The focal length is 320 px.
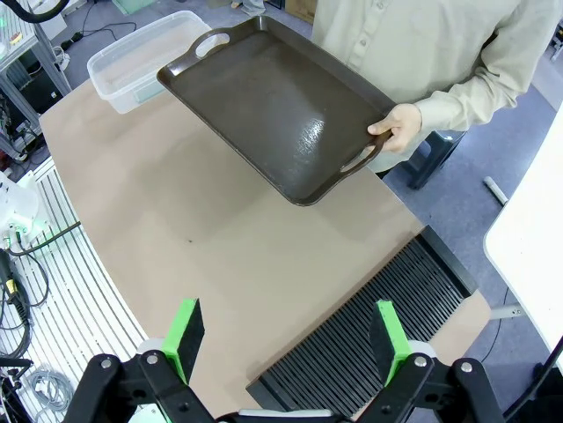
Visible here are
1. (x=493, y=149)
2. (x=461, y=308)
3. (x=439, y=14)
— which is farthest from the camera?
(x=493, y=149)

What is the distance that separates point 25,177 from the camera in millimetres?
768

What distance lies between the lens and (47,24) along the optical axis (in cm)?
187.5

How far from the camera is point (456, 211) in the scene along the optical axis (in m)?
1.693

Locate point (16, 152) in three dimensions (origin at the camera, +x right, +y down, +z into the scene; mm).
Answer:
(-1703, -422, 1495)

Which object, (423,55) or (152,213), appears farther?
(152,213)

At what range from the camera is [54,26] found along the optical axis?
196.1cm

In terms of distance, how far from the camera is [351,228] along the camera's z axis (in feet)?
2.150

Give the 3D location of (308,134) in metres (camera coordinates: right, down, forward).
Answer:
(0.043, -0.138, 0.514)

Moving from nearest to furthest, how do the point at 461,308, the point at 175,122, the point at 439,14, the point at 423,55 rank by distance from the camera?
the point at 439,14 < the point at 423,55 < the point at 461,308 < the point at 175,122

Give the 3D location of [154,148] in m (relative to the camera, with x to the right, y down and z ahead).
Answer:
(-0.300, -0.163, 0.695)

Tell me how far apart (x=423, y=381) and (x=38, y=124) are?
222.1cm

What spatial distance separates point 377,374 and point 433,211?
1.380 meters

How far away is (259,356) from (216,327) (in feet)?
0.320

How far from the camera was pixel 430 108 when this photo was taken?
0.489 m

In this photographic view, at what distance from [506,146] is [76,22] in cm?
376.8

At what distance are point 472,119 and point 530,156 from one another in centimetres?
209.1

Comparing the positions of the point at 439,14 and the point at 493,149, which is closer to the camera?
the point at 439,14

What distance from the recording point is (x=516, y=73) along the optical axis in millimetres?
422

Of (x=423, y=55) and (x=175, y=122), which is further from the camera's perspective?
(x=175, y=122)

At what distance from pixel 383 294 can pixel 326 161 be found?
0.949 ft

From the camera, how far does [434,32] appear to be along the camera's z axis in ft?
1.443

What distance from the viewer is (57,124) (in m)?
0.710
